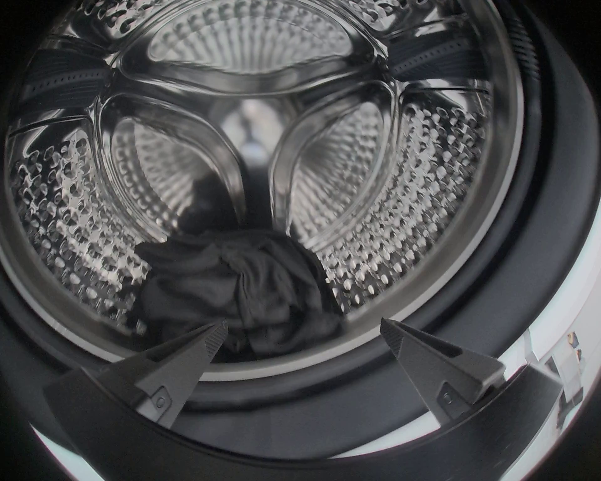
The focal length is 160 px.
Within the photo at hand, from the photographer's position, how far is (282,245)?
0.577 feet

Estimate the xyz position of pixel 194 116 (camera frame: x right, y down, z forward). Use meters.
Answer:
(-0.130, -0.151, 0.147)

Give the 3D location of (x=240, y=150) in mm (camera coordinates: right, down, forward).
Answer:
(-76, -114, 185)

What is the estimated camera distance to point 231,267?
149 millimetres

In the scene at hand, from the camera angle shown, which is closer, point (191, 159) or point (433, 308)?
point (433, 308)

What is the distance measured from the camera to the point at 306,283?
0.151 metres

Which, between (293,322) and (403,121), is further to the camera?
(403,121)

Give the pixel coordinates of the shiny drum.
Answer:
(408, 187)

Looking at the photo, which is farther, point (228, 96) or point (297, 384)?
point (228, 96)

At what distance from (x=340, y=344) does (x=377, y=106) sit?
31.7 cm

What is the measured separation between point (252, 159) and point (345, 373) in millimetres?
243

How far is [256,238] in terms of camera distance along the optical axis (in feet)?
0.592

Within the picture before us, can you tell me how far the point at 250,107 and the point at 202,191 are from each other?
130 millimetres

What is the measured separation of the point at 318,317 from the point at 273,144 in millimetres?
204

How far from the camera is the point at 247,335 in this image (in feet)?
0.370

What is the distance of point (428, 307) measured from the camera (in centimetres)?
9.8

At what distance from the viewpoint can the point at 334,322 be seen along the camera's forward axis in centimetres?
13.1

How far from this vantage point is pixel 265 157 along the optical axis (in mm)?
196
